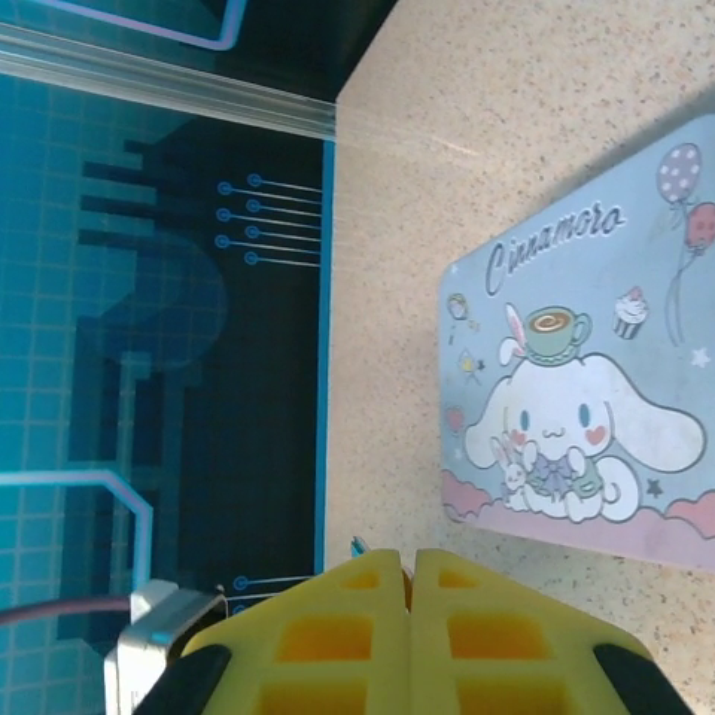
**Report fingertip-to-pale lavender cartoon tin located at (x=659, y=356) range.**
11.8cm.

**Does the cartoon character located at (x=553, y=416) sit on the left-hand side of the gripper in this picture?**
No.

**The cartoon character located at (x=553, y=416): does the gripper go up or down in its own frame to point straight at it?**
Down.

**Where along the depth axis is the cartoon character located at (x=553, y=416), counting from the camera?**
21.9cm.

